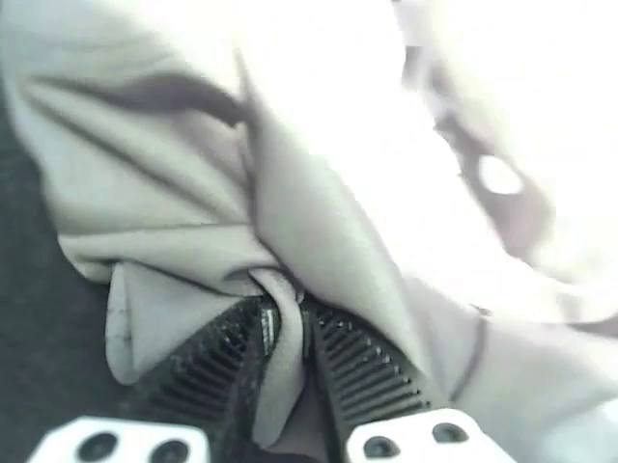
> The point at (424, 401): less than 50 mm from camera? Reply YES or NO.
NO
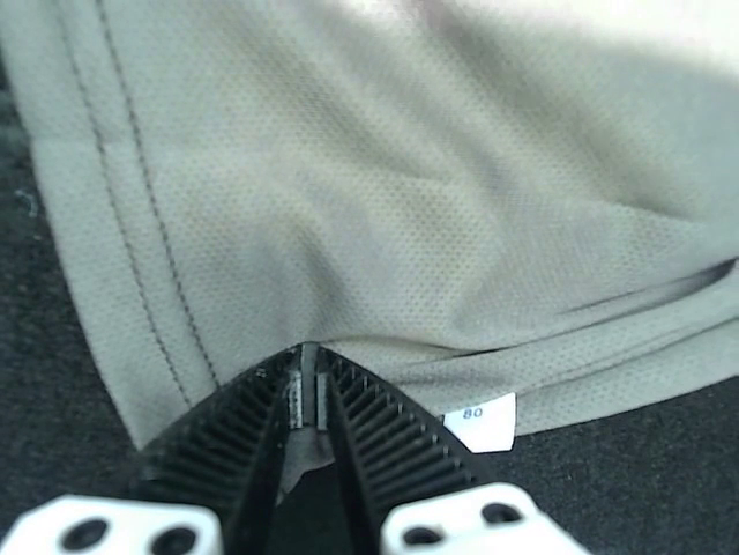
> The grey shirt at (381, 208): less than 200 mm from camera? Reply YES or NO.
YES
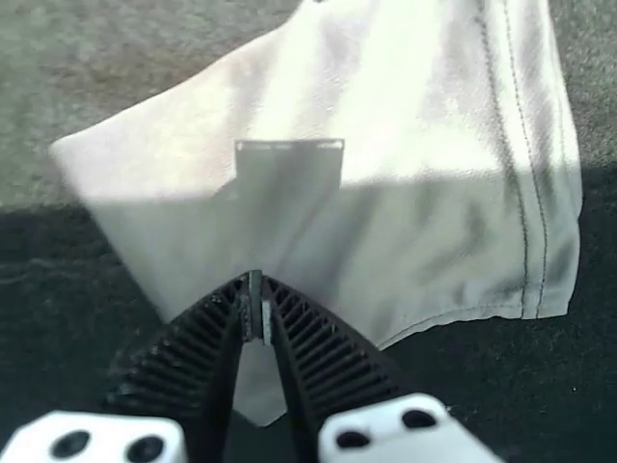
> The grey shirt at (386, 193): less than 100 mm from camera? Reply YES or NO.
NO
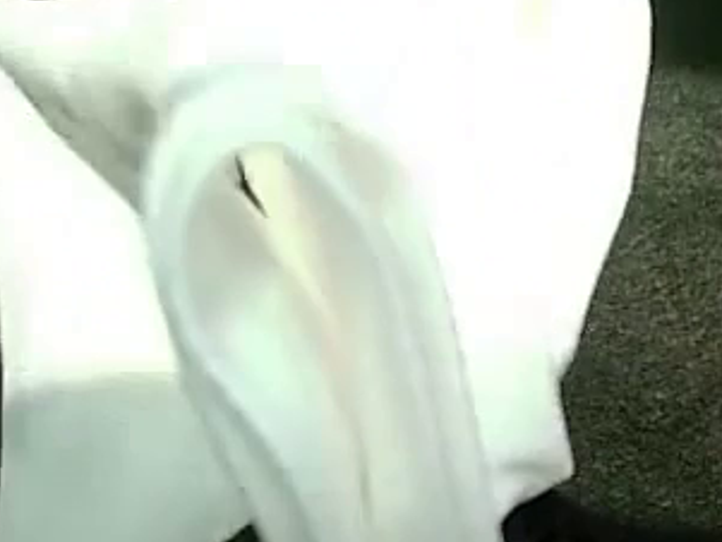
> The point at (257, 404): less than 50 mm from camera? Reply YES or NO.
NO
